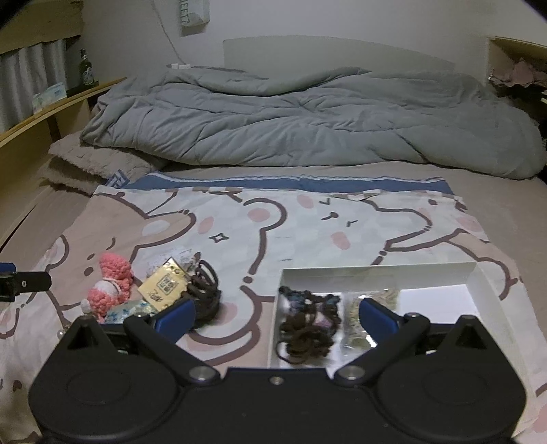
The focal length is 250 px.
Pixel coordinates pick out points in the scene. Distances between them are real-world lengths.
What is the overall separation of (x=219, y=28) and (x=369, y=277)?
48.31 inches

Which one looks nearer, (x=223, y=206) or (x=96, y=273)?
(x=96, y=273)

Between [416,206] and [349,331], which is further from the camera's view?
[416,206]

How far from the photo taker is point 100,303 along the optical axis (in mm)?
311

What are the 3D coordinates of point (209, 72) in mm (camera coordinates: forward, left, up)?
(874, 291, 691)

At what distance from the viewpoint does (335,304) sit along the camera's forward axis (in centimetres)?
28.8

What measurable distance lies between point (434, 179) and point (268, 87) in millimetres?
697

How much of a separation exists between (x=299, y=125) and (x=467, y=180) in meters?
0.555

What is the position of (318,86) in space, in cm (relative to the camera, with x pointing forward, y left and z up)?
(89.5, -16.0, 61.0)

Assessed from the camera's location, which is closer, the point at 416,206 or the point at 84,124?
the point at 416,206

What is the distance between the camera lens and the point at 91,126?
0.553 m

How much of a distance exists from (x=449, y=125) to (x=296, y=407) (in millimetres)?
1000

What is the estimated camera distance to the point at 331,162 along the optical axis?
700 mm

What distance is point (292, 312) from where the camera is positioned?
0.902 feet

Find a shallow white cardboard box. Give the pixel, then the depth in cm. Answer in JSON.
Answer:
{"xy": [479, 273], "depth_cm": 30.5}

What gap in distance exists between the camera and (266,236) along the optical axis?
459 mm

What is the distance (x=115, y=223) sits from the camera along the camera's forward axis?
1.680 feet

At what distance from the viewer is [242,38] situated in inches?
35.37

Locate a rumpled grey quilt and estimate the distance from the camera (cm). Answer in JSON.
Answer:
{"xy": [308, 116], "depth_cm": 74.6}
